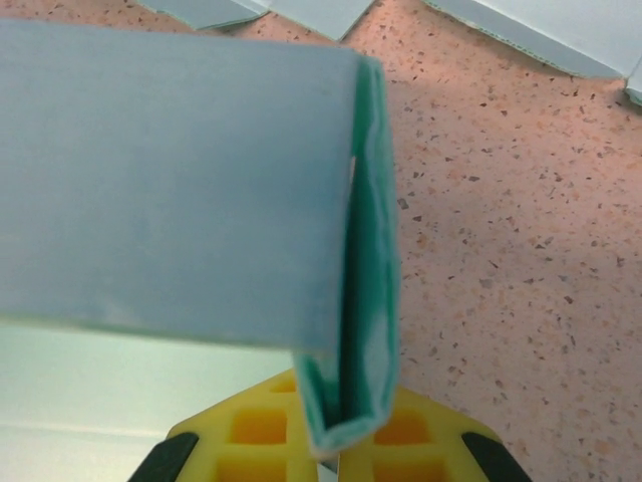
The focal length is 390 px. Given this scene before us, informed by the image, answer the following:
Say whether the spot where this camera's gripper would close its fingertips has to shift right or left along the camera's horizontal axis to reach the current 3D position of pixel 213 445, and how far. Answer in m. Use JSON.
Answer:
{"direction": "left", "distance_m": 0.018}

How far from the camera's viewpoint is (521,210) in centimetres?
14.1

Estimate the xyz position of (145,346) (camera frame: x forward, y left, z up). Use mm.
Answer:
(136, 61, -35)

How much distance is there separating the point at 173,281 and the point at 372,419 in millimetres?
38

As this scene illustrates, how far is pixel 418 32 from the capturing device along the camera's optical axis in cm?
16.4

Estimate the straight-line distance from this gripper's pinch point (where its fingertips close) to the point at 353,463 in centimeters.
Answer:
3.8

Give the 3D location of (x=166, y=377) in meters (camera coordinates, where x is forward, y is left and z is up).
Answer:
(0.132, 0.053, -0.045)

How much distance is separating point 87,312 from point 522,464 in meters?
0.128

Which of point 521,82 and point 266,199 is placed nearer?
point 266,199

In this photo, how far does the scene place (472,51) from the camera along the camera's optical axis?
0.160 meters

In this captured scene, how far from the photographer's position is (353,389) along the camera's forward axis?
6.7cm

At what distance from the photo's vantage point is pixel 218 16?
0.171 m

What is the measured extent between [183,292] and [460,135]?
127mm

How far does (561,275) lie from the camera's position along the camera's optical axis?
0.134 m

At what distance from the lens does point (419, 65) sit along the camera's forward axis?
160mm

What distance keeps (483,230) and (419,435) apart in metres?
0.091

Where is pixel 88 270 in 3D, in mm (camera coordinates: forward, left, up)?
(63, 38, -4)

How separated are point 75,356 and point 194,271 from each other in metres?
0.103

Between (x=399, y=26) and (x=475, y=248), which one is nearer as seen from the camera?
(x=475, y=248)

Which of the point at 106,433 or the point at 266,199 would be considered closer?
the point at 266,199

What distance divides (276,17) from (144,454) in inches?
6.99

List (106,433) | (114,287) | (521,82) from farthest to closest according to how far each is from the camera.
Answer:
(521,82) → (106,433) → (114,287)

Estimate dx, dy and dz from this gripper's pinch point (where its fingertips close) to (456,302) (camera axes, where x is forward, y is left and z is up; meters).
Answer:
(0.041, -0.044, 0.015)

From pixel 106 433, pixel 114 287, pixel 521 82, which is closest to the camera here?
pixel 114 287

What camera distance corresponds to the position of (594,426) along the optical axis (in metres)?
0.121

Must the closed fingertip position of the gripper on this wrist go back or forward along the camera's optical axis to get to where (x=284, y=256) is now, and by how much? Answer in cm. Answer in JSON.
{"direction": "back", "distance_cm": 2.9}

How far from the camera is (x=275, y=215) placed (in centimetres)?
6.8
